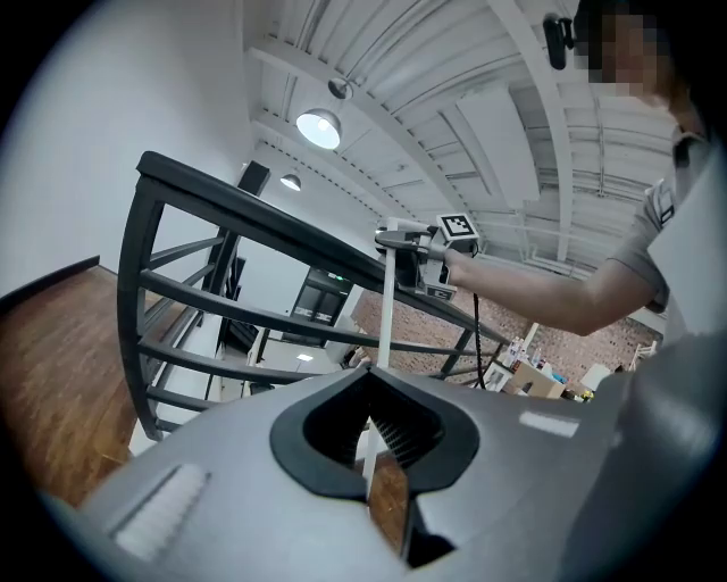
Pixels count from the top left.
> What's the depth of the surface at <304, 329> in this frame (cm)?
Depth: 41 cm.
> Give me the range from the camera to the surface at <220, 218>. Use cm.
Close to 26 cm.
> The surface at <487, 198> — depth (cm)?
The camera is 243 cm from the surface at <487, 198>.
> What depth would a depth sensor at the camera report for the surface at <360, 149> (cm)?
The camera is 285 cm from the surface at <360, 149>.
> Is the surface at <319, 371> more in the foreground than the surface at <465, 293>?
no
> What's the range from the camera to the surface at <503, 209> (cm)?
242 cm or so.
